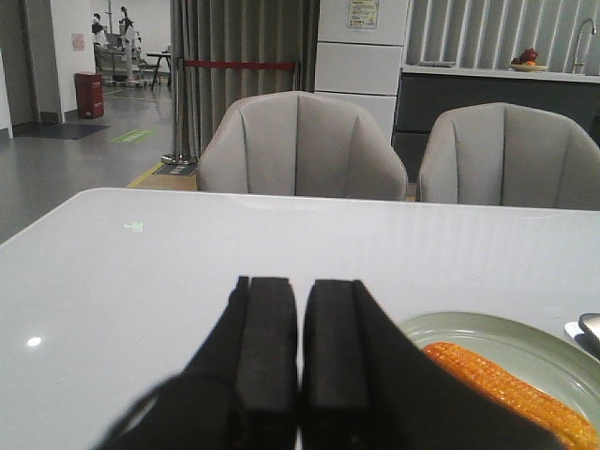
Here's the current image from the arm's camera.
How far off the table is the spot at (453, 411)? Approximately 0.228 metres
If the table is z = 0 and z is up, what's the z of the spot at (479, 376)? Approximately 0.044 metres
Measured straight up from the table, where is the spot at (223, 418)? Approximately 0.226 metres
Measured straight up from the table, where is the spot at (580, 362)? Approximately 0.027 metres
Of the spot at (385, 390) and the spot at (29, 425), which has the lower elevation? The spot at (29, 425)
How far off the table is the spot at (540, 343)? Approximately 0.023 metres
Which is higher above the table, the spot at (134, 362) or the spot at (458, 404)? The spot at (458, 404)
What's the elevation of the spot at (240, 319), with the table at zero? Approximately 0.223 metres
